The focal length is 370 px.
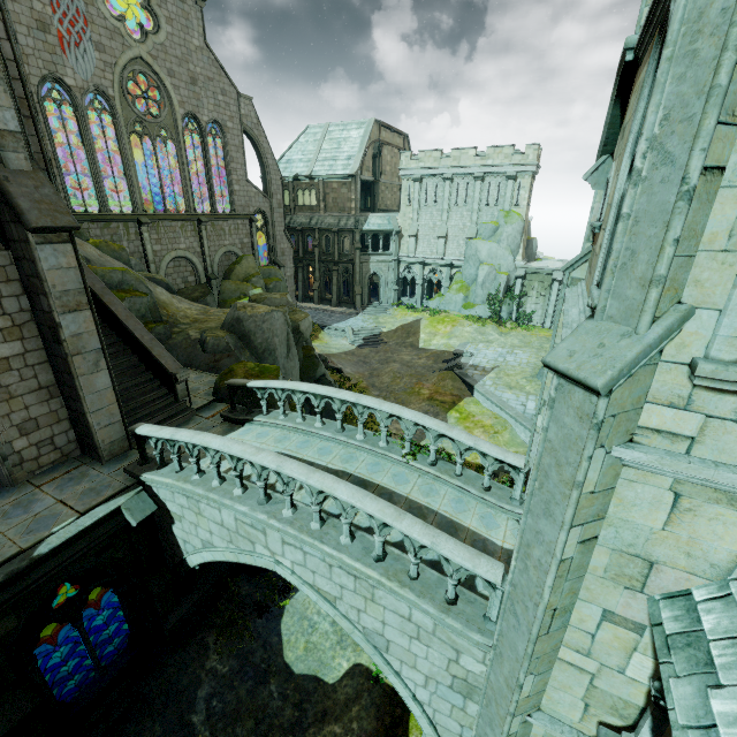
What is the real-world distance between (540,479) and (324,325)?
36.1m

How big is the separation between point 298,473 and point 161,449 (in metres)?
4.53

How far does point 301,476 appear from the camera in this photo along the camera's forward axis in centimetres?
673

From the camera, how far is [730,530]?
3.53m

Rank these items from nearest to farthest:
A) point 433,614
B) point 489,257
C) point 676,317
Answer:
point 676,317
point 433,614
point 489,257

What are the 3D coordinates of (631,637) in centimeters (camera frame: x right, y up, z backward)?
(314, -321, -440)

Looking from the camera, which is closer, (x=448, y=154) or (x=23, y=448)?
(x=23, y=448)

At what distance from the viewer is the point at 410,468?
9305 millimetres

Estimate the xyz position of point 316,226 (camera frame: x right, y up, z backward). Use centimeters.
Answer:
(-616, 1672, -4331)

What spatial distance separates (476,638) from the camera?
5.77 metres

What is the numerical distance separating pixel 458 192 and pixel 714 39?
4045cm

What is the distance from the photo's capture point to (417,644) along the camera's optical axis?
672 centimetres

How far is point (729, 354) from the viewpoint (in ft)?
10.1

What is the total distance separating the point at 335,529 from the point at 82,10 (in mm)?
30945

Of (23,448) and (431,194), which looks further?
(431,194)

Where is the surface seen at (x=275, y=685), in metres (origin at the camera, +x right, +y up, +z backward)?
(-2.68, -9.18, -10.66)

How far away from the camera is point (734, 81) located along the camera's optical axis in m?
2.47

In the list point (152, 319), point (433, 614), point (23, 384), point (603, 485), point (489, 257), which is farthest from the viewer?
point (489, 257)

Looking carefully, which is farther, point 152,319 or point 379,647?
point 152,319

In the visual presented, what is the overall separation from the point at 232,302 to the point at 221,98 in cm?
1631

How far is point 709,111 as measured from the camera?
2.50 meters

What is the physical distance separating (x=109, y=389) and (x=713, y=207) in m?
12.0

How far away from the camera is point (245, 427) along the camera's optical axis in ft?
37.9
